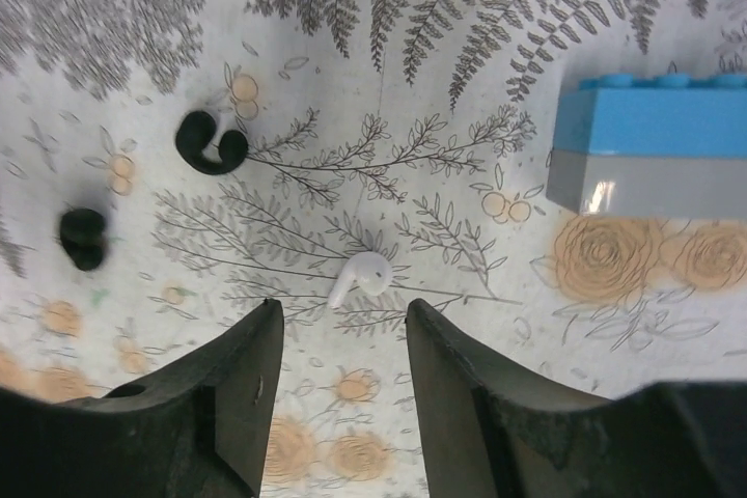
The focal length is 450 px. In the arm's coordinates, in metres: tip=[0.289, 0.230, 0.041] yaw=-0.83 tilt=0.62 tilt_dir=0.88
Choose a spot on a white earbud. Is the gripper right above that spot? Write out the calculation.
White earbud: pixel (368, 267)
Going straight down, the gripper lands at: (354, 273)
Offset right in the image ≈ 0.006 m
Offset up in the image ≈ 0.003 m
Image right, in the arm's axes = (cos(yaw), sin(yaw)) = (cos(-0.83), sin(-0.83)) = (0.675, -0.738)
Image up, in the arm's axes = (-sin(yaw), cos(yaw)) = (0.738, 0.675)
Move = offset right × image right + offset up × image up = 0.006 × (0.675, -0.738) + 0.003 × (0.738, 0.675) = (0.006, -0.002) m
Goal = tip + move = (0.289, 0.230) + (0.006, -0.002) = (0.295, 0.228) m
Length of the move = √(0.006² + (-0.002)²) = 0.006 m
Lined up (within 0.02 m)? 0.006 < 0.02, so yes
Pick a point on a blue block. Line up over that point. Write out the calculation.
Blue block: pixel (670, 116)
Going straight down, the gripper lands at: (354, 273)
Offset right in the image ≈ 0.096 m
Offset up in the image ≈ 0.061 m
Image right, in the arm's axes = (cos(yaw), sin(yaw)) = (cos(-0.83), sin(-0.83)) = (0.675, -0.738)
Image up, in the arm's axes = (-sin(yaw), cos(yaw)) = (0.738, 0.675)
Move = offset right × image right + offset up × image up = 0.096 × (0.675, -0.738) + 0.061 × (0.738, 0.675) = (0.110, -0.030) m
Goal = tip + move = (0.289, 0.230) + (0.110, -0.030) = (0.399, 0.200) m
Length of the move = √(0.110² + (-0.030)²) = 0.114 m
Lined up to begin with (within 0.02 m)? 0.114 ≥ 0.02, so no
